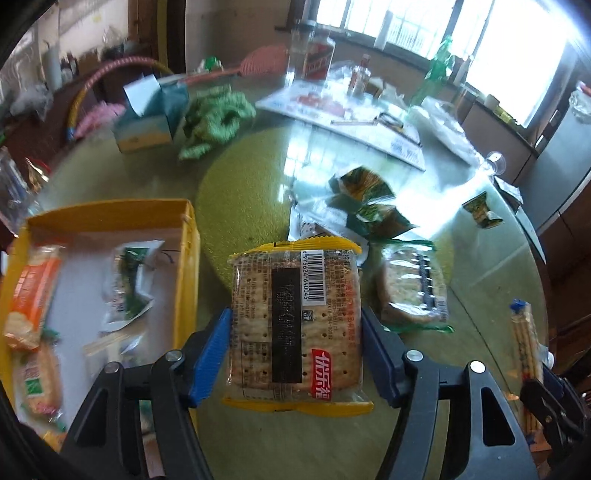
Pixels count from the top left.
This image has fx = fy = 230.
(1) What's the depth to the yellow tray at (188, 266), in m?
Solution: Approx. 0.145 meters
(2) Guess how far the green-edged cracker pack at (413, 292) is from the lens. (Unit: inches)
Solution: Approx. 7.1 inches
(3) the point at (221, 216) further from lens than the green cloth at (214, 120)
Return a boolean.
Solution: False
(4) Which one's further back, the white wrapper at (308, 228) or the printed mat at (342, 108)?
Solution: The printed mat
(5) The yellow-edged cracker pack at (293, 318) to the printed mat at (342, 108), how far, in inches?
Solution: Approx. 17.5 inches
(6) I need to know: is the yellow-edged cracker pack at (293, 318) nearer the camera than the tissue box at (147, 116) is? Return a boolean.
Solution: True
